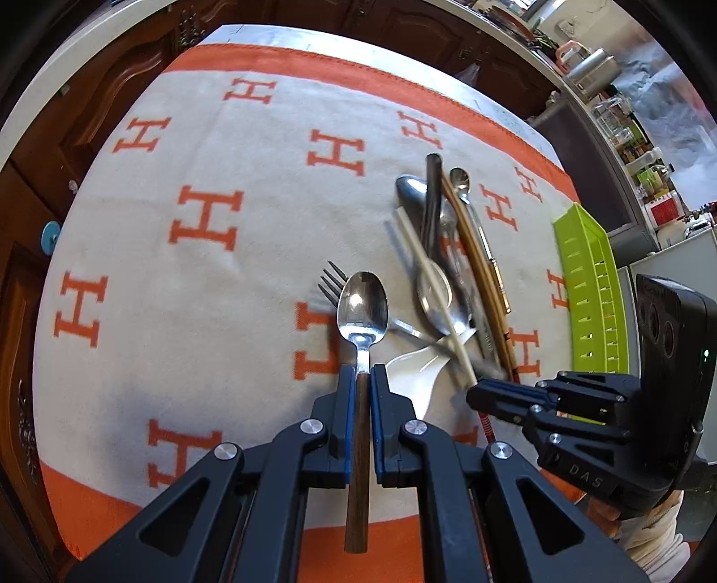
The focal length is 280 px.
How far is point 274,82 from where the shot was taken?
7.77 inches

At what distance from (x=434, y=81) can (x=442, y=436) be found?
0.44 metres

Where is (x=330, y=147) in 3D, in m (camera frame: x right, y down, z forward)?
(-0.021, -0.125, 0.195)

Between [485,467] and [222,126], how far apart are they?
0.26 m

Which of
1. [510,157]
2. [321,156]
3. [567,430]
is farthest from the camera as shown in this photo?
[510,157]

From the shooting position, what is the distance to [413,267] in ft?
0.63

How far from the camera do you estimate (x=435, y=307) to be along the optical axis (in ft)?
0.59

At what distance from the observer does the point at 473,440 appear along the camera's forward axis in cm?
17.4

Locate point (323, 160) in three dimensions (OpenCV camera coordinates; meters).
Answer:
(-0.025, -0.109, 0.189)

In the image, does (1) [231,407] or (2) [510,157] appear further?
(2) [510,157]

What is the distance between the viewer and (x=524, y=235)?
25.3 cm

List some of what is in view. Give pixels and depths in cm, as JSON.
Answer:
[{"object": "wood-handled spoon", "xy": [362, 309], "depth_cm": 15.3}, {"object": "green slotted tray", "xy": [591, 287], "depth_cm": 22.7}]

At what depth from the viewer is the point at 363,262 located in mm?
178

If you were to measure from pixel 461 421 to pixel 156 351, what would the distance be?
202 millimetres

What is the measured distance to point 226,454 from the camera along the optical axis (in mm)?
64

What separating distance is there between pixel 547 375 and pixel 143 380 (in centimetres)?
32.6

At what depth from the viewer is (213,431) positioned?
124mm
